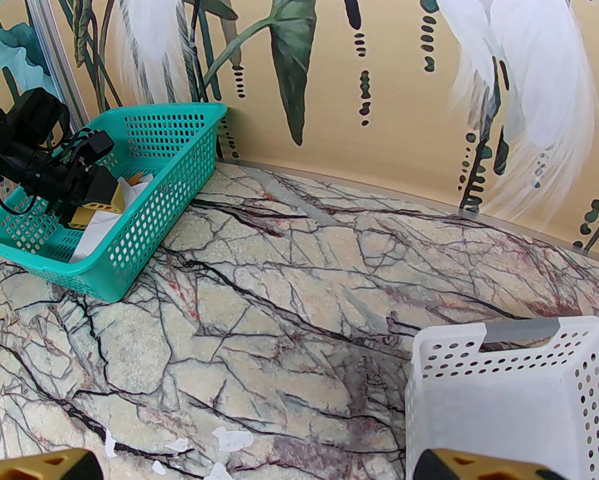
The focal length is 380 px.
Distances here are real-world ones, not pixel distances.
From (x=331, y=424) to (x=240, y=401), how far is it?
0.09 m

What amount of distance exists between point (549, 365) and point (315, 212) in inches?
13.66

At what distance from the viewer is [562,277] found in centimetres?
39.4

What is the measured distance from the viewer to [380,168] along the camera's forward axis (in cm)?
53.7

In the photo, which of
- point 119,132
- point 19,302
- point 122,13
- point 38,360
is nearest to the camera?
point 38,360

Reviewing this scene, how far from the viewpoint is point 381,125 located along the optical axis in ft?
1.60

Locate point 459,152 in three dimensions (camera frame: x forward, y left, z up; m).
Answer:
(0.463, -0.215, 0.117)

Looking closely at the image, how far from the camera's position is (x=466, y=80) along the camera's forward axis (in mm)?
394

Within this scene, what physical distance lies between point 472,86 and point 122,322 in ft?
1.64

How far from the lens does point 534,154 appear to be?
40.9cm

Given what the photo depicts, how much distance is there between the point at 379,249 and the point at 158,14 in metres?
0.48

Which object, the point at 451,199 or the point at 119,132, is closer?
the point at 451,199

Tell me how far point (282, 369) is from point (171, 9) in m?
0.52

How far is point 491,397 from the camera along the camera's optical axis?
0.976ft

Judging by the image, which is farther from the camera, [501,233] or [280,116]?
[280,116]

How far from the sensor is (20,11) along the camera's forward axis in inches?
18.86

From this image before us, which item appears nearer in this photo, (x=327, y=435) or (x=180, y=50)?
(x=327, y=435)

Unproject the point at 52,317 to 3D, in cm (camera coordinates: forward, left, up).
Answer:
(39.7, 31.1, -9.5)

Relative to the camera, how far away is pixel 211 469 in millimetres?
274

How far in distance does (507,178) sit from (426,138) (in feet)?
0.41

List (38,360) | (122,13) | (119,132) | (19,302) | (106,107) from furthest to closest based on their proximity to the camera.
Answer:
(106,107) > (119,132) > (122,13) > (19,302) > (38,360)

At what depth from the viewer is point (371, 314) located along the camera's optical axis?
0.38m

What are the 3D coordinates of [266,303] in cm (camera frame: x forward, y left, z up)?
(40.1, 3.5, -6.8)
